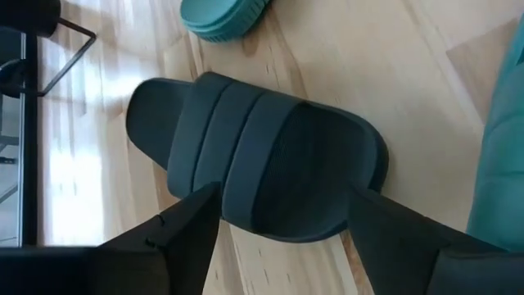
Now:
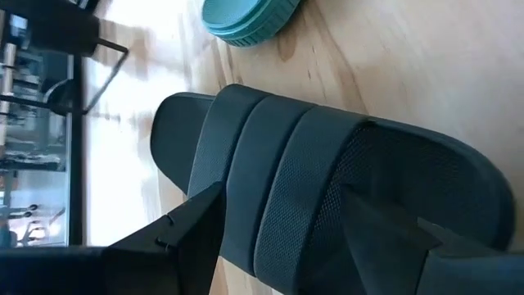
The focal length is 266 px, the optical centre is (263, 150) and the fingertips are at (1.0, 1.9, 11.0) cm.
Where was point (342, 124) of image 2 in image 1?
[287, 104]
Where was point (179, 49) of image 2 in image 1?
[152, 38]
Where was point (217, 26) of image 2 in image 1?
[193, 24]
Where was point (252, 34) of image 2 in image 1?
[223, 34]
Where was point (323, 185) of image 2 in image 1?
[271, 148]
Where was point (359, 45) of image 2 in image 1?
[305, 50]
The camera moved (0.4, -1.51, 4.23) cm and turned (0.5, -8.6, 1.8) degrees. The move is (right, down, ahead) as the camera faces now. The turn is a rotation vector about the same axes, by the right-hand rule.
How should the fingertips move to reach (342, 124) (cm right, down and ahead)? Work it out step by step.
In image 1: (287, 104)
Lens distortion: small
With the camera's turn undone = (287, 104) rotated by (-0.5, 8.6, -1.8) degrees = (327, 104)
Parallax in y = 104 - 124 = -20 px
Pixels from centre = 104 - 150 = -46 px
Depth = (focal length · move down - pixels from centre · move ahead) / parallax = (266 · (-1.51) - (-46) · 4.23) / (-20) = (-401.66 - (-194.58)) / (-20) = -207.08 / (-20) = 10.4 cm
Right of the camera = (x - centre x) · depth / focal length = (342 - 263) · 10.4 / 266 = 3.1 cm
Down from the camera = (y - centre y) · depth / focal length = (124 - 150) · 10.4 / 266 = -1.0 cm
From the fingertips = (right, down, depth) - fingertips = (3.1, -1.0, 10.4) - (1.0, 1.9, 11.0) = (2.1, -2.9, -0.6) cm
Between the fingers? no
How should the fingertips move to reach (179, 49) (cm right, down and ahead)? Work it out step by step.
In image 1: (152, 38)
Lens distortion: small, but the parallax is too slight for a reliable depth
Depth ≈ 29.3 cm
Right of the camera = (x - centre x) · depth / focal length = (179 - 263) · 29.3 / 266 = -9.3 cm
Down from the camera = (y - centre y) · depth / focal length = (49 - 150) · 29.3 / 266 = -11.1 cm
From the fingertips = (right, down, depth) - fingertips = (-9.3, -11.1, 29.3) - (1.0, 1.9, 11.0) = (-10.3, -13.0, 18.3) cm
Between the fingers? no
